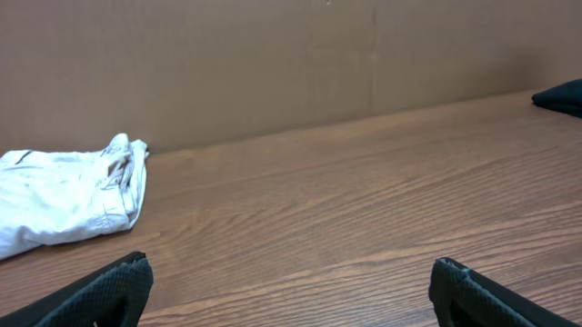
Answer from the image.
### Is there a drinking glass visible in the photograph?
No, there is not.

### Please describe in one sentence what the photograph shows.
The photograph shows a wood-grain surface with a crumpled pale cloth on the left, a dark item at the right edge, a plain brown panel behind, and two black gripper tips in the foreground.

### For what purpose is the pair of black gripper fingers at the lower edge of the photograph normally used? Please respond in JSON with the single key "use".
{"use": "grasping and holding objects"}

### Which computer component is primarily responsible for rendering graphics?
The graphics processing unit (GPU).

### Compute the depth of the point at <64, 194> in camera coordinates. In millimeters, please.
422 mm

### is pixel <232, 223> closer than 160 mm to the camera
No

